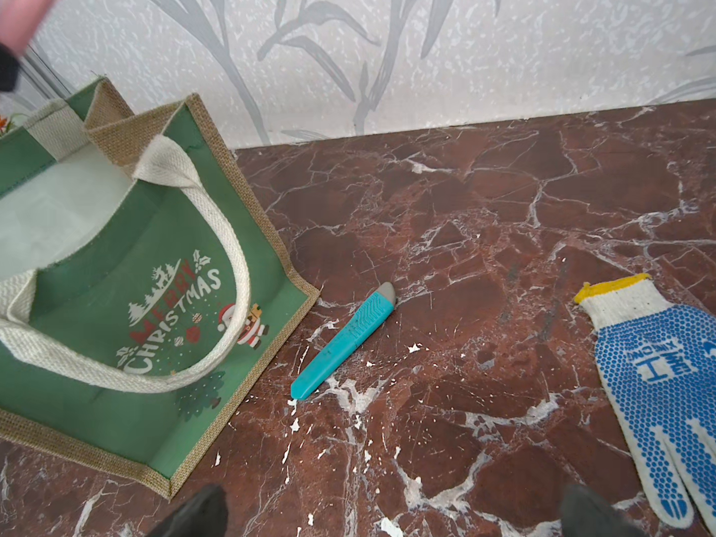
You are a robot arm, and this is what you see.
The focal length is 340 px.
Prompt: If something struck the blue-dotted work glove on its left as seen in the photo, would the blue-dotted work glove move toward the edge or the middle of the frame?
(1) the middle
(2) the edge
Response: 2

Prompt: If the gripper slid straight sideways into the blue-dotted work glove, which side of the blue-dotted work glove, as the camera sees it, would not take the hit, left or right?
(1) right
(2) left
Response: 1

